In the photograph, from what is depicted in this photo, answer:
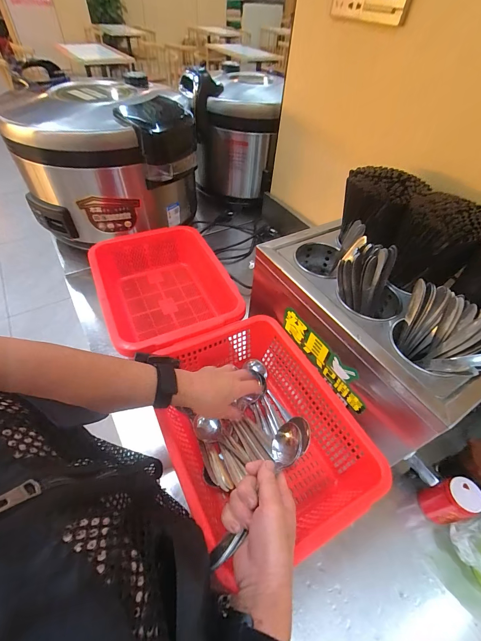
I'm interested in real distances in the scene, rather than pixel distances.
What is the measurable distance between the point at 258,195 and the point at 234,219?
0.357 ft

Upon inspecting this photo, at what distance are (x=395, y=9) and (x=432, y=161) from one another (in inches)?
15.22

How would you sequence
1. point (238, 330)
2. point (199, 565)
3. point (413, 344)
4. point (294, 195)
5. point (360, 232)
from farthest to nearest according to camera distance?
point (294, 195) > point (238, 330) > point (360, 232) > point (413, 344) > point (199, 565)

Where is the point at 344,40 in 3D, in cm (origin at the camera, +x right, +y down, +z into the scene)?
(19.8, -53.5, 56.0)

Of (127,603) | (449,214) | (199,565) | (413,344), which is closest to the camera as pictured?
(127,603)

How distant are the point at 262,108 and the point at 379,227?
0.54 meters

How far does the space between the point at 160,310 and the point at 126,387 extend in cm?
34.6

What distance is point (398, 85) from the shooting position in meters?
0.60

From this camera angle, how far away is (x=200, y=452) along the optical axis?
489mm

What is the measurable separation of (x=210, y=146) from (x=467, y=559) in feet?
3.44

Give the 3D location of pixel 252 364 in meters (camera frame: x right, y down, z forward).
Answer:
(0.023, 0.086, 0.581)

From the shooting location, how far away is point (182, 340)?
523 mm

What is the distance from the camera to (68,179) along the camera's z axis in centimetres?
64.6

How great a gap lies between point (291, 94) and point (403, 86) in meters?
0.24

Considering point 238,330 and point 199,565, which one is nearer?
point 199,565

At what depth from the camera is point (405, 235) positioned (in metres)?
0.43

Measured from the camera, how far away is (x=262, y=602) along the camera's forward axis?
0.886 ft

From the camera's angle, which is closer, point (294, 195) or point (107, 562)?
point (107, 562)

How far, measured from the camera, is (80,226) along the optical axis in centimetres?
73.2

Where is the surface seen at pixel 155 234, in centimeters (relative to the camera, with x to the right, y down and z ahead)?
(-21.0, -21.2, 72.6)

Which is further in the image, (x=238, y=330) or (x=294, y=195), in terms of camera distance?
(x=294, y=195)

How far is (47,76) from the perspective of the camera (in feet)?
2.66

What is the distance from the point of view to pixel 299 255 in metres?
0.58
